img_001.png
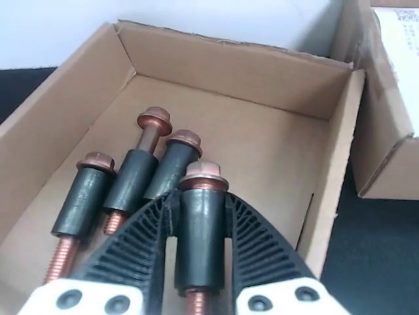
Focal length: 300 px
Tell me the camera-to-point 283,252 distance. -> 94 mm
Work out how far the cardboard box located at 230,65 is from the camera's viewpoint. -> 207 mm
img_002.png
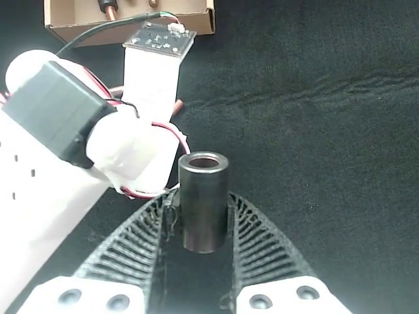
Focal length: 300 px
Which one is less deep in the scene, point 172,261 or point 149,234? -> Point 149,234
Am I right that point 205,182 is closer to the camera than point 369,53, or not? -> Yes
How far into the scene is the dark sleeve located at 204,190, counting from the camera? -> 109 mm
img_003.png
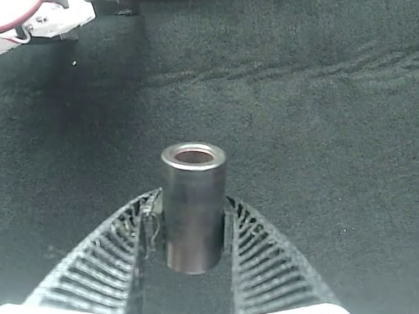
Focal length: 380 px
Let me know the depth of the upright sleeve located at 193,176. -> 107 mm
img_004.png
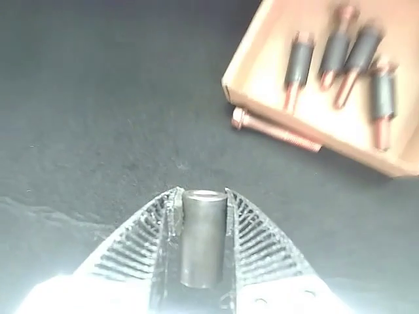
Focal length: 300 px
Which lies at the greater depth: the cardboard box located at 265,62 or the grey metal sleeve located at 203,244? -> The cardboard box
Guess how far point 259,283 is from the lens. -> 81 mm
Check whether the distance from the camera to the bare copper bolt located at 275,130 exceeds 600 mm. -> No
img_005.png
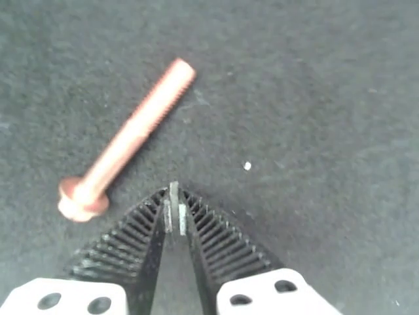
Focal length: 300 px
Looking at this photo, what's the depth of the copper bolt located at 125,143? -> 134 mm
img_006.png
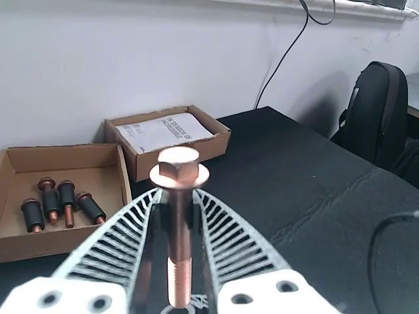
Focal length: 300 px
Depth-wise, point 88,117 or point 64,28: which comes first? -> Point 64,28
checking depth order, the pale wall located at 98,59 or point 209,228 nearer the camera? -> Point 209,228
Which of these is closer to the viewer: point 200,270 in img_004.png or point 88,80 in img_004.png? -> Point 200,270 in img_004.png
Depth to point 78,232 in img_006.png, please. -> 316 mm
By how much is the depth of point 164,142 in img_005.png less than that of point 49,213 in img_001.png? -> 55 mm
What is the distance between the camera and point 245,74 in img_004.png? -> 245 mm
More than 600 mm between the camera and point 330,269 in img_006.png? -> No
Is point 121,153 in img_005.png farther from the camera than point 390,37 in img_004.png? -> No
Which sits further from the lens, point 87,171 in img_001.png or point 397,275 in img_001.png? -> Point 87,171 in img_001.png
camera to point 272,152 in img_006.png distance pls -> 649 mm
